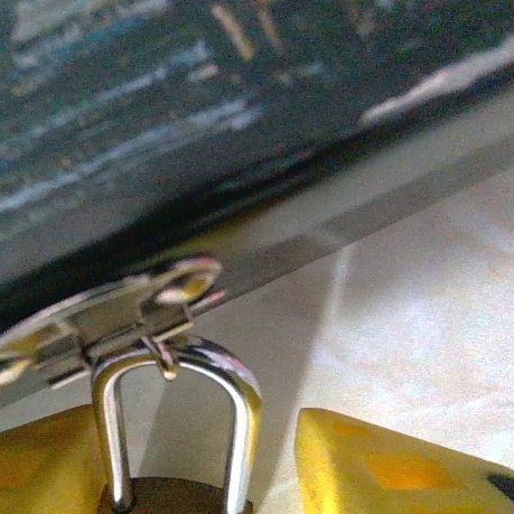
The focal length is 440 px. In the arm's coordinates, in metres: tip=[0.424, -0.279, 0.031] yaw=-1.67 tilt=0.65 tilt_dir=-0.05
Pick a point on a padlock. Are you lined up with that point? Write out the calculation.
Padlock: at (174, 505)
Where the gripper would land if it went straight down: (205, 418)
Offset right in the picture ≈ -0.005 m
Offset up in the picture ≈ -0.013 m
Picture right, in the arm's axes = (cos(yaw), sin(yaw)) = (cos(-1.67), sin(-1.67)) = (-0.099, -0.995)
Picture up, in the arm's axes = (-sin(yaw), cos(yaw)) = (0.995, -0.099)
Move = offset right × picture right + offset up × picture up = -0.005 × (-0.099, -0.995) + (-0.013) × (0.995, -0.099) = (-0.012, 0.006) m
Target = tip + move = (0.424, -0.279) + (-0.012, 0.006) = (0.412, -0.273) m
Length of the move = √((-0.012)² + 0.006²) = 0.013 m
Lined up (within 0.02 m)? 0.013 < 0.02, so yes
